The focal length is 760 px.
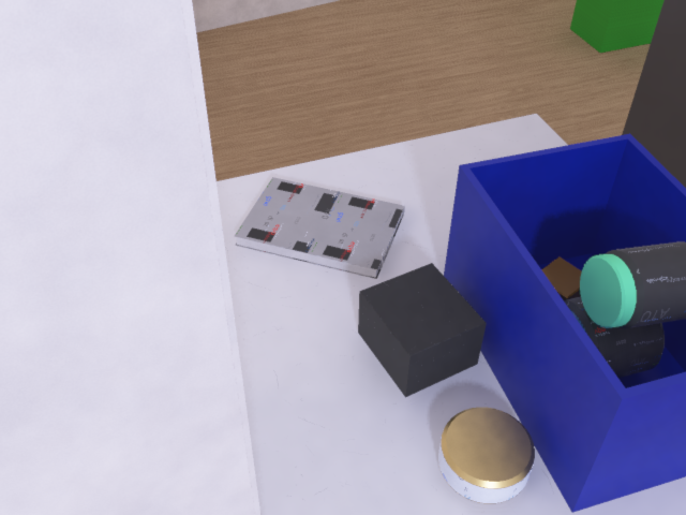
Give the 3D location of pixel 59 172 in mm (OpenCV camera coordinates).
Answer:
(-98, -29, 262)

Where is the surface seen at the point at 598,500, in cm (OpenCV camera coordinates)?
(22.8, 21.7, 67.0)

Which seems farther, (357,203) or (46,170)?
(357,203)

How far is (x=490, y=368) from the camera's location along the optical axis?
0.788 metres

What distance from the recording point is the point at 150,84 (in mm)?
260

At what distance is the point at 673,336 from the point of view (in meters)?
0.789

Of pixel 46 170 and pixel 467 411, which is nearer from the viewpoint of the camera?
pixel 46 170

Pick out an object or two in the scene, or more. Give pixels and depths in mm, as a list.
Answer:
- box [419,328]: 739 mm
- book [322,226]: 924 mm
- can [486,455]: 673 mm
- jar [646,285]: 656 mm

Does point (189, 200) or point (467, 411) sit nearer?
point (189, 200)

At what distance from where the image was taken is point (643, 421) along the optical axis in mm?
589

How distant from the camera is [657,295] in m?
0.659

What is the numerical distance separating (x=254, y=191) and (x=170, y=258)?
692 millimetres

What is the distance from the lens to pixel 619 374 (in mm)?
734

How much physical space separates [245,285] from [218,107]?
5.628 feet

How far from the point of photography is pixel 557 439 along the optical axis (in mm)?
669

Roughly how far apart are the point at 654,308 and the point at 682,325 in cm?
13.5

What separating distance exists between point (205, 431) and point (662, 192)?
559 mm

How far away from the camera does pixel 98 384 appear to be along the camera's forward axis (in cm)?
33.6
